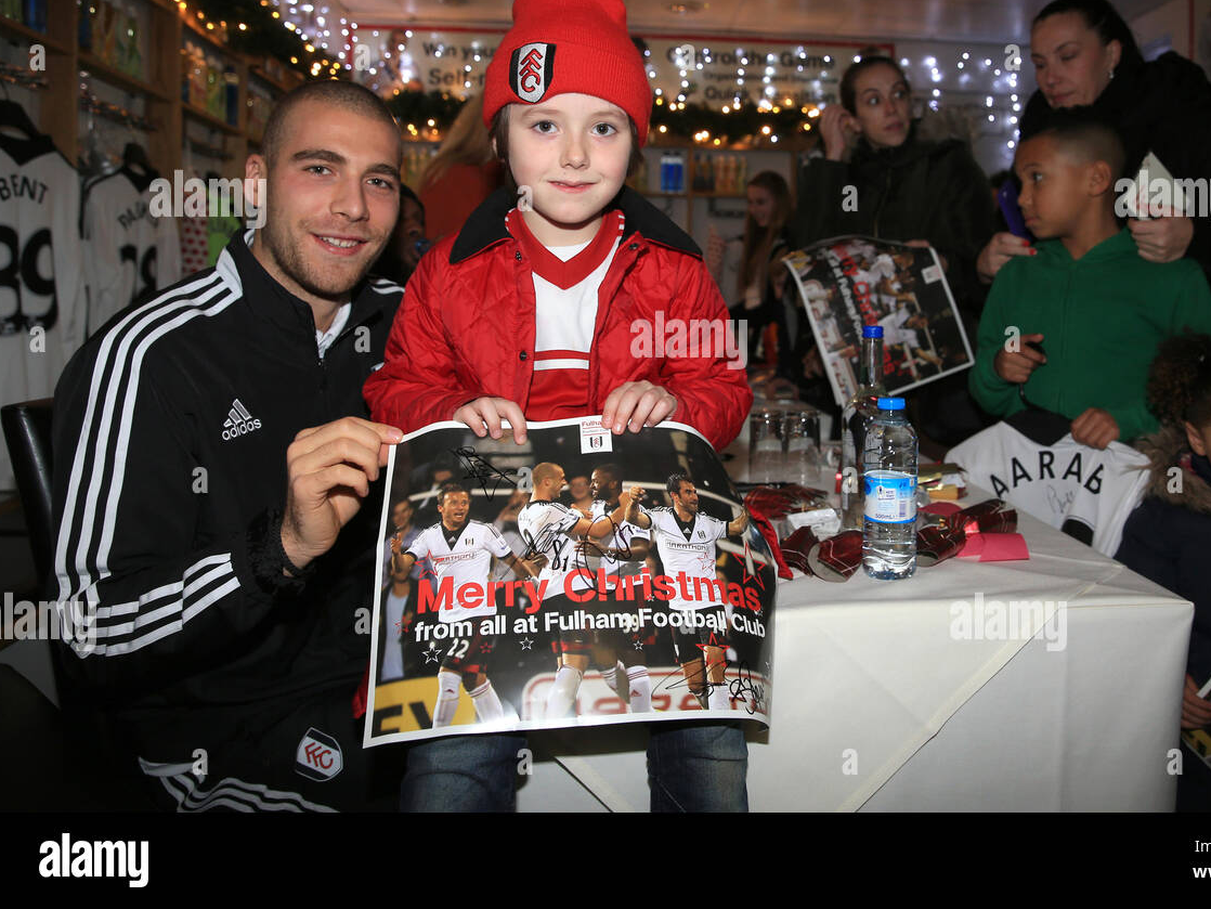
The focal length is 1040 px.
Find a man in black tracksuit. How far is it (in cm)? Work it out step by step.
Pixel: (239, 482)
Endpoints: (190, 804), (302, 88)
Apparent span = sqrt((302 - 190)^2 + (804 - 88)^2) = 725 px
True span ≈ 75.7 cm
Distance from the camera = focal length * true span / apparent span = 1040 * 75.7 / 725 = 108.6 cm
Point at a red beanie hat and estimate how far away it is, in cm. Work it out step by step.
Pixel: (568, 44)
Endpoints: (513, 8), (650, 99)
Apparent span = sqrt((650 - 513)^2 + (99 - 8)^2) = 164 px
True span ≈ 18.7 cm
Distance from the camera = focal length * true span / apparent span = 1040 * 18.7 / 164 = 118.6 cm
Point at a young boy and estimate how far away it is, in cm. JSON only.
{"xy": [563, 316], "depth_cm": 119.7}
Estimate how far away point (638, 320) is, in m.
1.19
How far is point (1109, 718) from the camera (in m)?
1.05
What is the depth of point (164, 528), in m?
1.03
